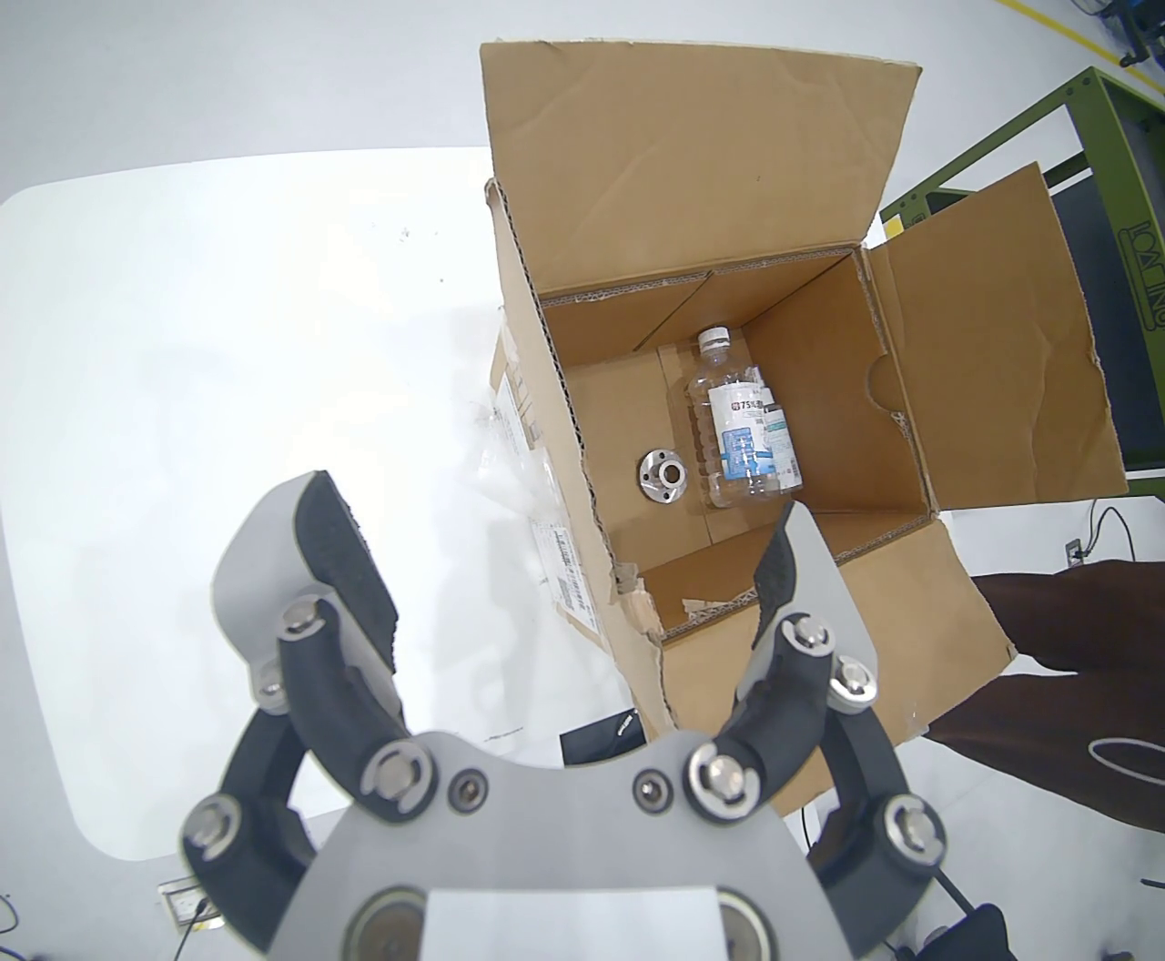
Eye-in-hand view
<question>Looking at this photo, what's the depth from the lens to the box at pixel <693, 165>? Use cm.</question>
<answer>25.3</answer>
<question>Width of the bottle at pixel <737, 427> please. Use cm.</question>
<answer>6.3</answer>
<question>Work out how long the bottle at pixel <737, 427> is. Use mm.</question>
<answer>180</answer>
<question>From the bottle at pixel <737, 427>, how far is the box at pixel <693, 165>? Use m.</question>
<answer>0.229</answer>
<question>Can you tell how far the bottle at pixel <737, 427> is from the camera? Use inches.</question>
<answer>16.3</answer>
